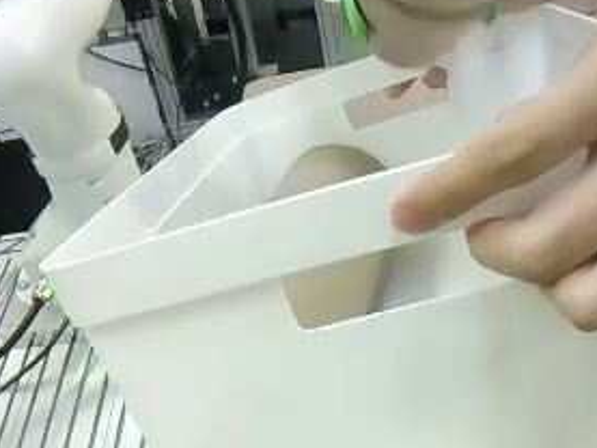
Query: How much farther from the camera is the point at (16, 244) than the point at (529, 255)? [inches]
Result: 35.4 inches
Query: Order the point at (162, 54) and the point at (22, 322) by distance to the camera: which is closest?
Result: The point at (22, 322)
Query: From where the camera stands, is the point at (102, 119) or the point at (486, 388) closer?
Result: The point at (486, 388)
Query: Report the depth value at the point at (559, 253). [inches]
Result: 7.5 inches
